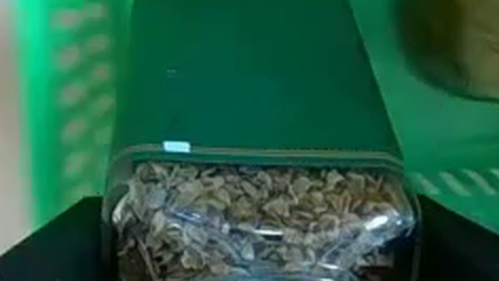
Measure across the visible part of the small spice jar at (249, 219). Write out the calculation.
Actual size ≈ 3.9 cm
Edge pixels: (106, 219), (419, 219)
Apparent size = 419 - 106 = 313 px
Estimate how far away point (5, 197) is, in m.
0.177
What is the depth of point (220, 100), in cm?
9.8
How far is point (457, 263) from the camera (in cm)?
8.1
